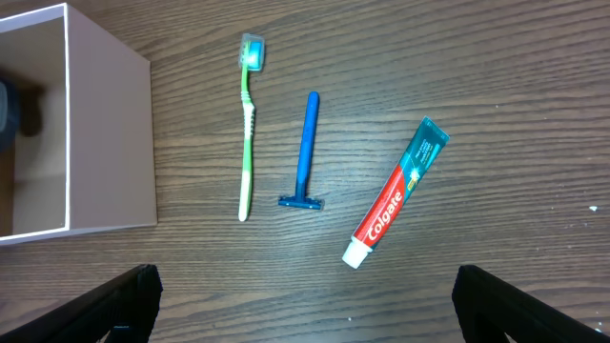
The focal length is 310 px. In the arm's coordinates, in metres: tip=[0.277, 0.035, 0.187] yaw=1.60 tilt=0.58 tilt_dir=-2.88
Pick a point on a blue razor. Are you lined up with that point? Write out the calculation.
Blue razor: pixel (299, 201)
Spot straight below the gripper: (335, 235)
Offset right in the image ≈ -0.032 m
Offset up in the image ≈ 0.031 m
Image right, in the arm's axes = (cos(yaw), sin(yaw)) = (cos(1.60), sin(1.60)) = (-0.029, 1.000)
Image up, in the arm's axes = (-sin(yaw), cos(yaw)) = (-1.000, -0.029)
Move = offset right · image right + offset up · image up = -0.032 · (-0.029, 1.000) + 0.031 · (-1.000, -0.029) = (-0.030, -0.033) m
Goal = tip + move = (0.277, 0.035) + (-0.030, -0.033) = (0.247, 0.002) m
Length of the move = √((-0.030)² + (-0.033)²) = 0.045 m
Lined up (within 0.02 m)? 0.045 ≥ 0.02, so no
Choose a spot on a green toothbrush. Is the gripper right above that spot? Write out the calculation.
Green toothbrush: pixel (251, 61)
Spot straight below the gripper: (335, 235)
Offset right in the image ≈ -0.084 m
Offset up in the image ≈ 0.176 m
Image right, in the arm's axes = (cos(yaw), sin(yaw)) = (cos(1.60), sin(1.60)) = (-0.029, 1.000)
Image up, in the arm's axes = (-sin(yaw), cos(yaw)) = (-1.000, -0.029)
Move = offset right · image right + offset up · image up = -0.084 · (-0.029, 1.000) + 0.176 · (-1.000, -0.029) = (-0.174, -0.089) m
Goal = tip + move = (0.277, 0.035) + (-0.174, -0.089) = (0.103, -0.054) m
Length of the move = √((-0.174)² + (-0.089)²) = 0.195 m
Lined up (within 0.02 m)? 0.195 ≥ 0.02, so no
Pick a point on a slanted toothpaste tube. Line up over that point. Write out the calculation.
Slanted toothpaste tube: pixel (429, 141)
Spot straight below the gripper: (335, 235)
Offset right in the image ≈ 0.084 m
Offset up in the image ≈ 0.084 m
Image right, in the arm's axes = (cos(yaw), sin(yaw)) = (cos(1.60), sin(1.60)) = (-0.029, 1.000)
Image up, in the arm's axes = (-sin(yaw), cos(yaw)) = (-1.000, -0.029)
Move = offset right · image right + offset up · image up = 0.084 · (-0.029, 1.000) + 0.084 · (-1.000, -0.029) = (-0.086, 0.082) m
Goal = tip + move = (0.277, 0.035) + (-0.086, 0.082) = (0.191, 0.117) m
Length of the move = √((-0.086)² + 0.082²) = 0.119 m
Lined up before moving (within 0.02 m)? 0.119 ≥ 0.02, so no
